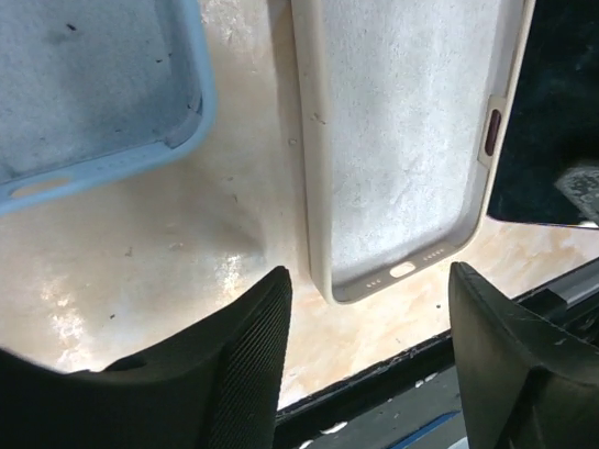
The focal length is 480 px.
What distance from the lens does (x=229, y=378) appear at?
8.3 cm

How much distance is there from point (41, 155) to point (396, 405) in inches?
9.22

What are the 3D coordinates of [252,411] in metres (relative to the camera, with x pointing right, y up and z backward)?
(-0.009, -0.038, -0.100)

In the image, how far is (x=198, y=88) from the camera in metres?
0.11

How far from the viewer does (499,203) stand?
18.4 centimetres

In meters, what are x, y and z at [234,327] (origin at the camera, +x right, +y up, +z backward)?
(-0.012, -0.020, -0.096)

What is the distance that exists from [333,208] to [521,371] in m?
0.09

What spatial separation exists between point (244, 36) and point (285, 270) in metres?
0.07

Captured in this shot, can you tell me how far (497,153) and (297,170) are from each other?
7.6cm

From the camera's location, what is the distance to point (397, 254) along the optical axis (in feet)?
0.63

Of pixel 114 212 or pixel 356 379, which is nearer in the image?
pixel 114 212

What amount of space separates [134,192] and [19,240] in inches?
1.04

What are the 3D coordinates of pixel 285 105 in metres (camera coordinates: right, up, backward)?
(-0.003, 0.032, -0.129)

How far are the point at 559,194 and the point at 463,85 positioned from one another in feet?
0.22

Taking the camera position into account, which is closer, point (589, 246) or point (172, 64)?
point (172, 64)

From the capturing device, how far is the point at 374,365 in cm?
24.0

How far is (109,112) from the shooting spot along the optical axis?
0.351ft

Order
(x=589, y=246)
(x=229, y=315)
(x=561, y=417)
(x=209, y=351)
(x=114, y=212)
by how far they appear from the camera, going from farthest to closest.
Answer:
(x=589, y=246) > (x=114, y=212) > (x=229, y=315) > (x=209, y=351) > (x=561, y=417)

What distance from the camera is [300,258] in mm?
167

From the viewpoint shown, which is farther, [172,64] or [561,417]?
[172,64]

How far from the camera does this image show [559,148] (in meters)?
0.17

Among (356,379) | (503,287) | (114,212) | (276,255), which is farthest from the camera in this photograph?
(503,287)

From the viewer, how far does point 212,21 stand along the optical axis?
0.11 meters
